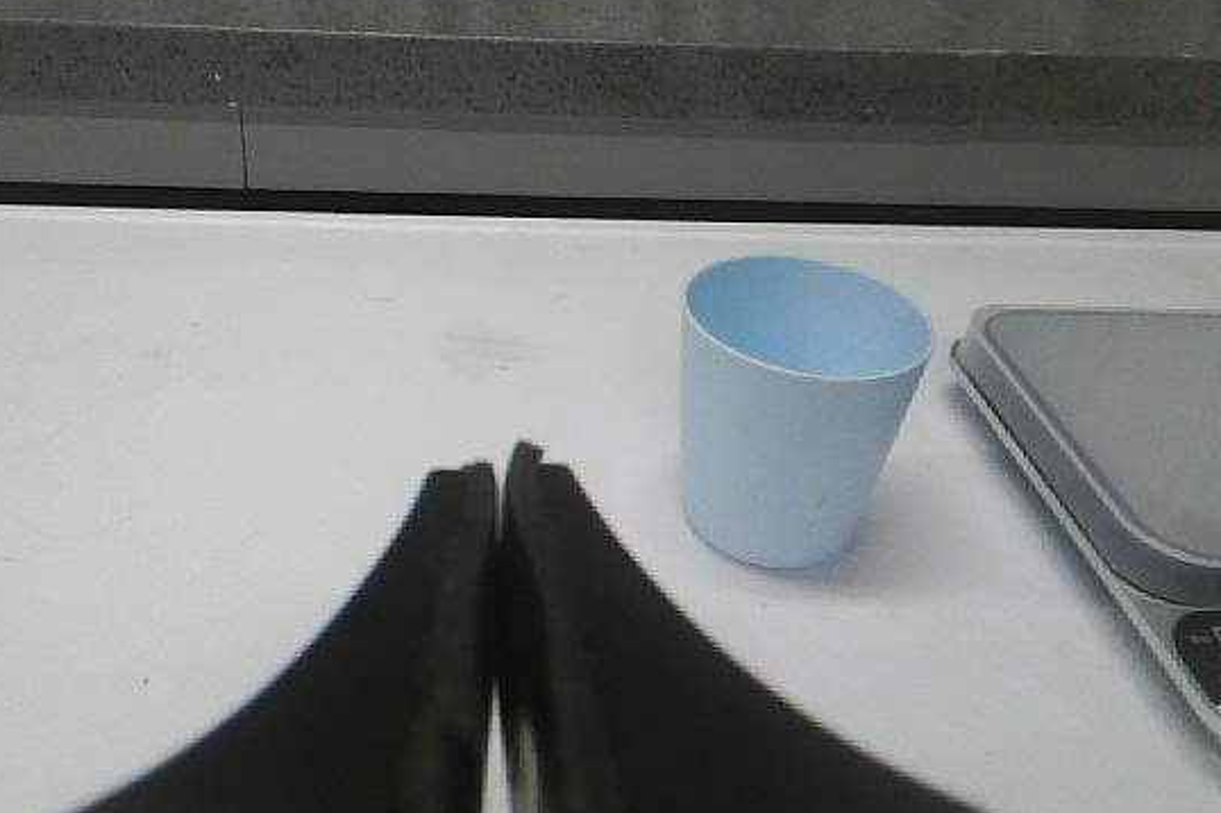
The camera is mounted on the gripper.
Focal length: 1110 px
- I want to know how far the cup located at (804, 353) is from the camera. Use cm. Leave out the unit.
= 39.1
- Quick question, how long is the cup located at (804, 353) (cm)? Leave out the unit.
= 10.2
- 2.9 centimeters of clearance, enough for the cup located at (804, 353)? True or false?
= False.
